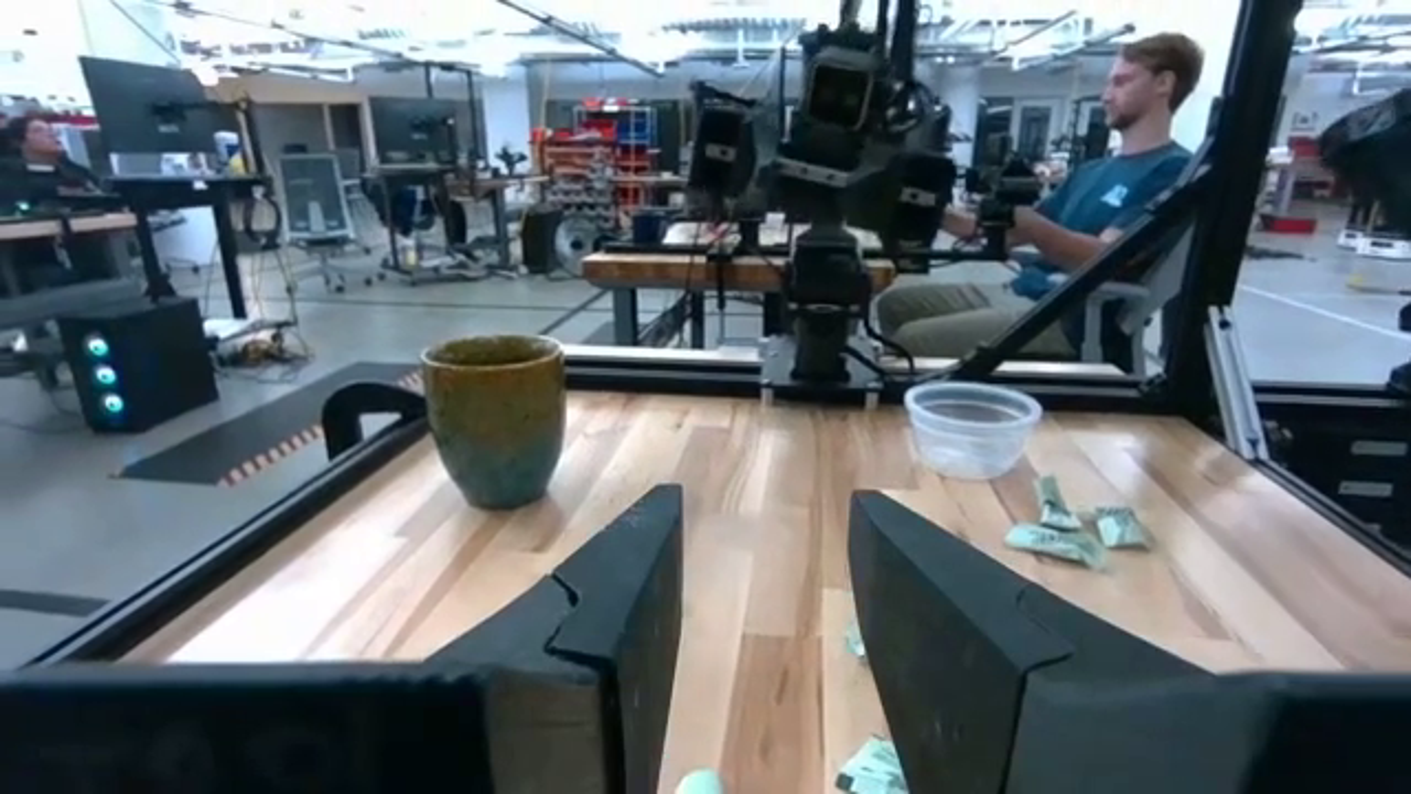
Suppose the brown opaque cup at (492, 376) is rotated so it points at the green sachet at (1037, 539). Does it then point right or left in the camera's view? right
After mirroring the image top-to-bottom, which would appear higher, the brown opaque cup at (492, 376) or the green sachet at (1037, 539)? the green sachet
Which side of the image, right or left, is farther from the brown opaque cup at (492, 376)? right
